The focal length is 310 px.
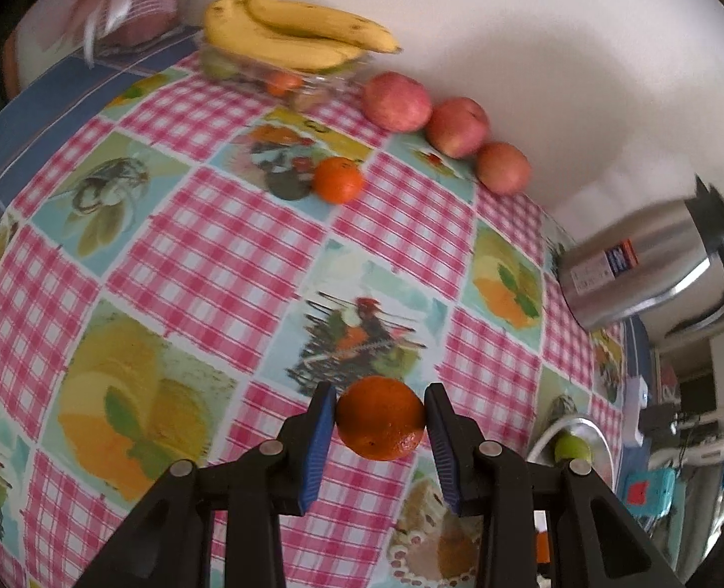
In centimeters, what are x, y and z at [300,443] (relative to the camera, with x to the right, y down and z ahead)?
(-1.7, 4.1, 7.7)

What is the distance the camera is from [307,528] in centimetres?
14.4

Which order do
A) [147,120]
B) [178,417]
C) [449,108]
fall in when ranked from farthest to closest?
[449,108] → [147,120] → [178,417]

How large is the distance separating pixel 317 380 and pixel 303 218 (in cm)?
11.9

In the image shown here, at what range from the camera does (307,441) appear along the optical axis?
0.077 meters

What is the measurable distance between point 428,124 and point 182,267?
30.3 cm

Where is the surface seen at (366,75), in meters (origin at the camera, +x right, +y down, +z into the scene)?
(0.002, -0.284, 0.323)

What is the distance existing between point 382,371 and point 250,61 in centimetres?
30.1

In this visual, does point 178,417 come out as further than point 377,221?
No

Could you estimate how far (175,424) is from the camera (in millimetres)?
142

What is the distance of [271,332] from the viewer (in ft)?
0.610

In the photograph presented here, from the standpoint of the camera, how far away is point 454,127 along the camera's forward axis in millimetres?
297

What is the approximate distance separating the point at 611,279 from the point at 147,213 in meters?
0.458

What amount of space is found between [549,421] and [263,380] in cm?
27.0

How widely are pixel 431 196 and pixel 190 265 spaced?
0.225 metres

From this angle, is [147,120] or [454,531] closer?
[454,531]

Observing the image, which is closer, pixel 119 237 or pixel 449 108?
pixel 119 237

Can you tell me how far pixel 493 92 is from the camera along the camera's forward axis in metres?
0.293

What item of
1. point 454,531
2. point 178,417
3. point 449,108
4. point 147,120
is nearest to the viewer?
point 178,417

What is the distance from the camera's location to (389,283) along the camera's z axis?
0.233m

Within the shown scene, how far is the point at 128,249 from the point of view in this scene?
164 mm

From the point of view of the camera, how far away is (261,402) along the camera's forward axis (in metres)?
0.167

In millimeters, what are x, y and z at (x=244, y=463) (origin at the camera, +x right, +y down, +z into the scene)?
(-31, 43, 66)
